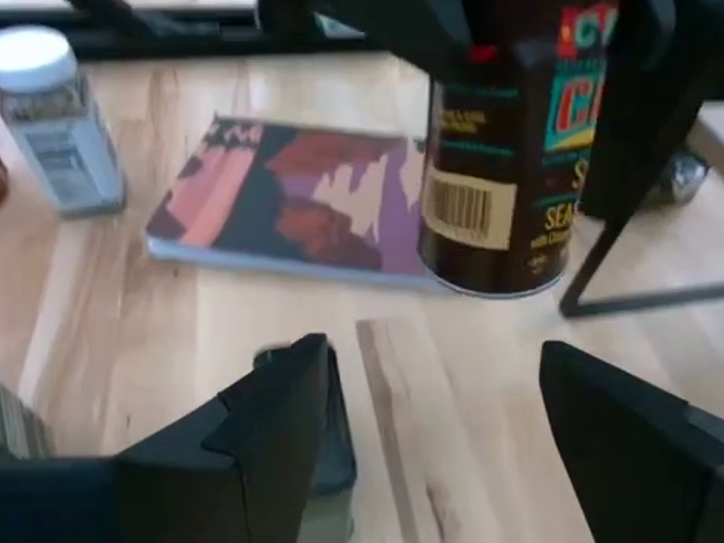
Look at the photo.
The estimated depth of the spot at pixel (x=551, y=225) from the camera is 5 inches.
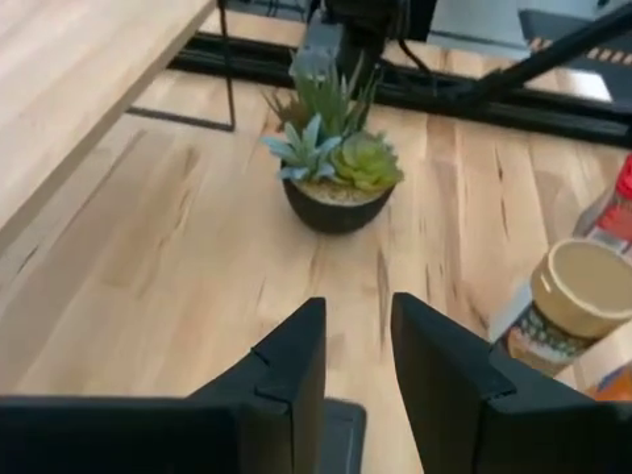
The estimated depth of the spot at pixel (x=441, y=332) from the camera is 3 inches.
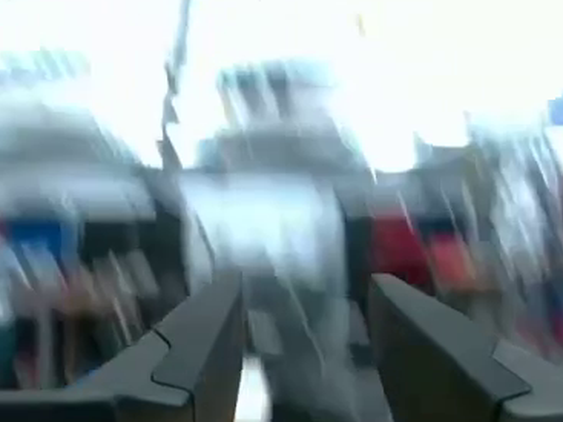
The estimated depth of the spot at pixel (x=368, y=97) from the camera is 141 inches.
